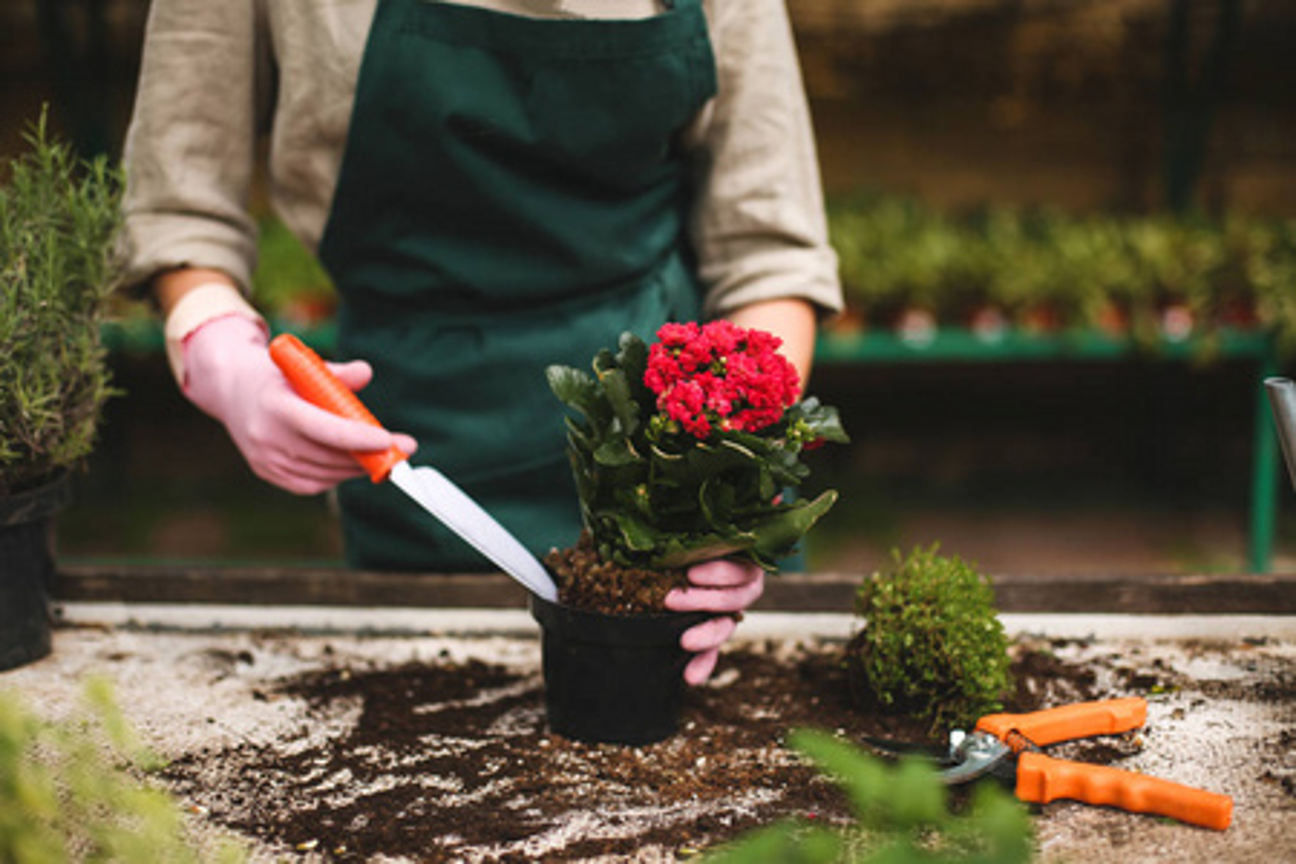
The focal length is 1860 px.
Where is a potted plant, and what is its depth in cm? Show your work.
Position in the image: (666, 511)
Edge pixels: (577, 738), (738, 329)
Size in pixels = sqrt((738 - 577)^2 + (738 - 329)^2) = 440 px
Real size: about 24.7 cm
Distance = focal length * real size / size in pixels = 1860 * 24.7 / 440 = 104.4 cm
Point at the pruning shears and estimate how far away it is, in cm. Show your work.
Position in the image: (1064, 776)
Edge pixels: (871, 741), (1231, 799)
Size in pixels = sqrt((1231 - 871)^2 + (799 - 741)^2) = 365 px
Real size: about 19.7 cm
Distance = focal length * real size / size in pixels = 1860 * 19.7 / 365 = 100.4 cm
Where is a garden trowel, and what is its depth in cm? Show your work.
Position in the image: (410, 476)
Edge pixels: (272, 344), (557, 600)
Size in pixels = sqrt((557 - 272)^2 + (600 - 344)^2) = 383 px
Real size: about 22.9 cm
Distance = focal length * real size / size in pixels = 1860 * 22.9 / 383 = 111.2 cm
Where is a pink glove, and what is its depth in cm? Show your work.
Position in the image: (277, 410)
Edge pixels: (185, 338), (361, 473)
Size in pixels = sqrt((361 - 185)^2 + (473 - 338)^2) = 222 px
Real size: about 14.2 cm
Distance = focal length * real size / size in pixels = 1860 * 14.2 / 222 = 119.0 cm
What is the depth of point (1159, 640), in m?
1.214
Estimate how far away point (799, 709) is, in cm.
112.5
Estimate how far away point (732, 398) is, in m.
1.005
